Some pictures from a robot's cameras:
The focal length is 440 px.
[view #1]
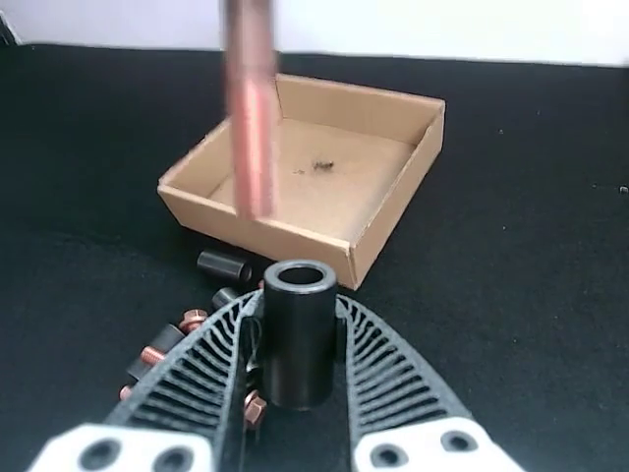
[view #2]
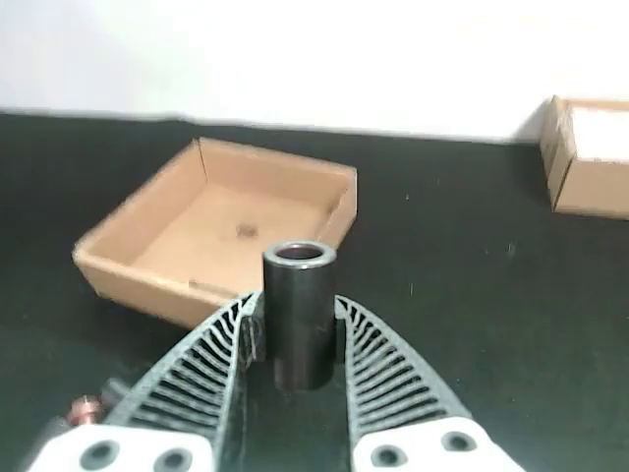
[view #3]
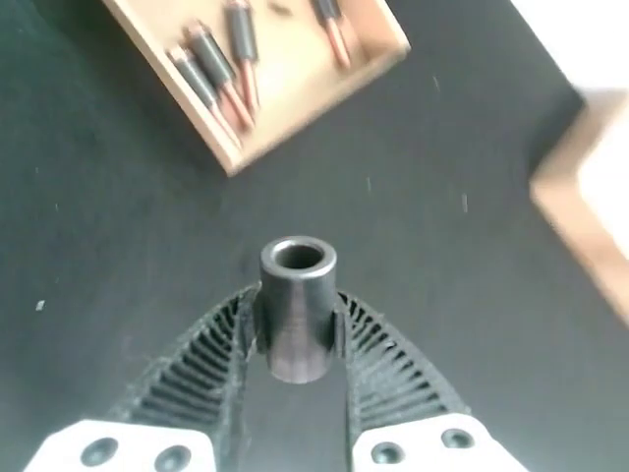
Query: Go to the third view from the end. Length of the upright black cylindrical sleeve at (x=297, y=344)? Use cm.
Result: 4.2
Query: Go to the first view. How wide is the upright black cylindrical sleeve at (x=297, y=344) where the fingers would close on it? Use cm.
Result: 2.0
